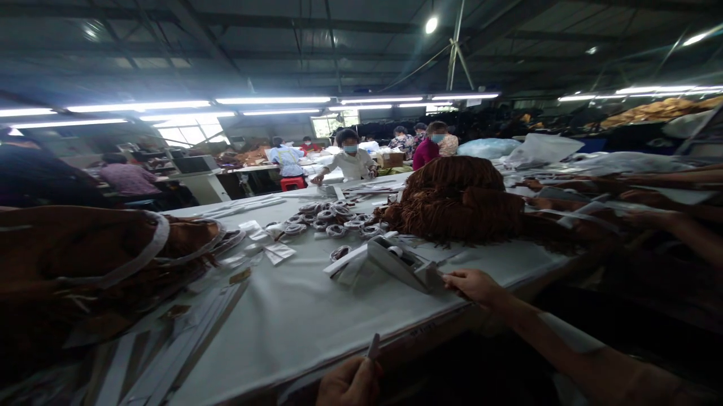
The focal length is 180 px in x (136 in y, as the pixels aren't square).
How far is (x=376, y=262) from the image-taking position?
0.548 meters

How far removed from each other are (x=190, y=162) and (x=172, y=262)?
2.111 metres

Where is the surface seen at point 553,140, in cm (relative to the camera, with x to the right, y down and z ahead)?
(156.7, -67.7, 140.5)

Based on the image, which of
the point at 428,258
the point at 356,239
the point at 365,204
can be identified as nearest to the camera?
the point at 428,258

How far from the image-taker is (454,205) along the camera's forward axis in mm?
584

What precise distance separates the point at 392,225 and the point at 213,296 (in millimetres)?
668

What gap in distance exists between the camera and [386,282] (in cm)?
48.3

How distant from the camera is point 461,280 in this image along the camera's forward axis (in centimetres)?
35.0

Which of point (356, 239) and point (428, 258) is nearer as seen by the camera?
point (428, 258)

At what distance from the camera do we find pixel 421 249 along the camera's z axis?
0.613 meters

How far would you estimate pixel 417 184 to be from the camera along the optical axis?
759mm

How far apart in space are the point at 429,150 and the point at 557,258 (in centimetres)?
174.1

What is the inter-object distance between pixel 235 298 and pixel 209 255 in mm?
258

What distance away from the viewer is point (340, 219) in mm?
801

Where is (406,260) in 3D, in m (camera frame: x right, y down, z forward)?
(0.130, 0.205, 0.478)

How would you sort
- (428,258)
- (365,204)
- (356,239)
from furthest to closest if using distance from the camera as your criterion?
(365,204), (356,239), (428,258)

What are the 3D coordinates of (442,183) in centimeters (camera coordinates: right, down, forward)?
(32.1, -10.3, 66.8)

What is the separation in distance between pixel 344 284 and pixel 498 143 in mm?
3885

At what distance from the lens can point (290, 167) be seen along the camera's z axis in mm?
3012

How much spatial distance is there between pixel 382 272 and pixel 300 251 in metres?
0.326

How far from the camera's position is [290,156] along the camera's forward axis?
2781mm
